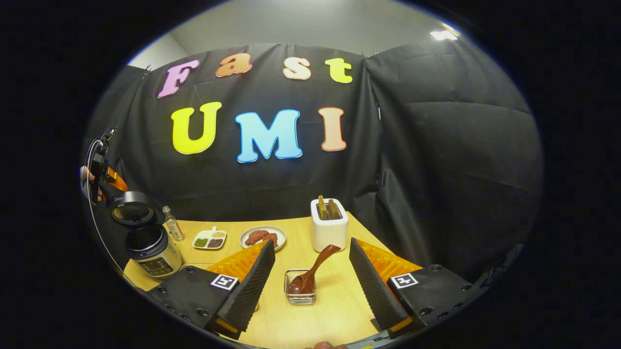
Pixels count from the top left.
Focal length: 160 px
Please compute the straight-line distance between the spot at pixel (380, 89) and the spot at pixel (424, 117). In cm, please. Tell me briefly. 45.9 cm or so.
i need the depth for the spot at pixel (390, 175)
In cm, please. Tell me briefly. Close to 93.1 cm.
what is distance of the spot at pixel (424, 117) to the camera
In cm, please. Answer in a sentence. It's roughly 62.4 cm from the lens.
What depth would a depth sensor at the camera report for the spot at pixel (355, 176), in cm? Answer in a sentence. The camera is 100.5 cm from the spot at pixel (355, 176).
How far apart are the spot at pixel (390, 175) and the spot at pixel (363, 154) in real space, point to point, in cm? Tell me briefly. About 24.2 cm.
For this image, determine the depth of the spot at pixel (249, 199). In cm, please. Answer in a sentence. I'd say 85.0 cm.
